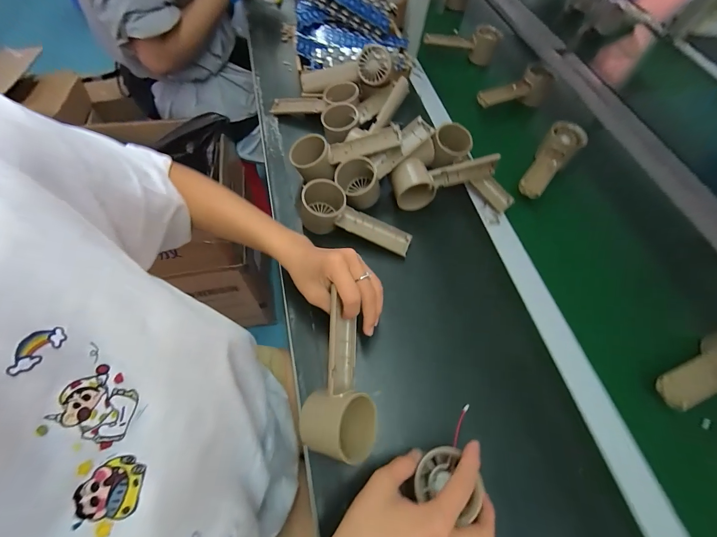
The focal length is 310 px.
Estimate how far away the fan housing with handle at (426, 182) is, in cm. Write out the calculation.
Edges: (391, 181), (492, 175)
Physical size ≈ 15.3 cm
Apparent size = sqrt((492 - 391)^2 + (181 - 175)^2) = 101 px
Depth = focal length * physical size / apparent size = 310 * 15.3 / 101 = 47.0 cm
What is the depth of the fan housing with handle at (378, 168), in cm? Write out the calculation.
Edges: (340, 186), (434, 128)
Physical size ≈ 16.0 cm
Apparent size = sqrt((434 - 340)^2 + (186 - 128)^2) = 110 px
Depth = focal length * physical size / apparent size = 310 * 16.0 / 110 = 45.1 cm
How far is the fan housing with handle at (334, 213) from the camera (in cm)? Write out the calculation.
Edges: (299, 206), (411, 236)
Physical size ≈ 15.9 cm
Apparent size = sqrt((411 - 299)^2 + (236 - 206)^2) = 116 px
Depth = focal length * physical size / apparent size = 310 * 15.9 / 116 = 42.5 cm
